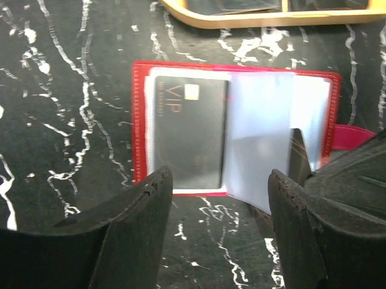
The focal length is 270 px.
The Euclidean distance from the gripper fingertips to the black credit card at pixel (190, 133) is 6 cm.
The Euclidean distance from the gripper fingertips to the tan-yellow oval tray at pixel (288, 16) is 11 cm.
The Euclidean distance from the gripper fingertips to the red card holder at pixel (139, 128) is 8 cm.
